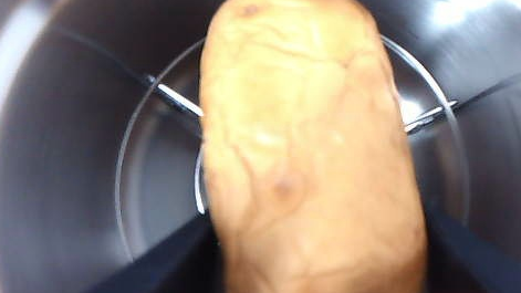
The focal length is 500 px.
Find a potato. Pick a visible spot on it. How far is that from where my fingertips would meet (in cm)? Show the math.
Where the fingertips would meet: pixel (322, 222), depth ~ 12.3 cm
Potato: pixel (315, 208), depth ~ 9.7 cm
Forward = object depth - fingertip depth = 9.7 - 12.3 = -2.6 cm
Right of the fingertips ~ -0.2 cm
Down from the fingertips ~ -0.9 cm
Straight-line distance = sqrt(forward**2 + right**2 + down**2) = sqrt((-2.6)**2 + (-0.2)**2 + (-0.9)**2) = 2.8 cm
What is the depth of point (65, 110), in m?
0.127
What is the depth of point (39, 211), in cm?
12.0
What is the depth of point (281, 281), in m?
0.095
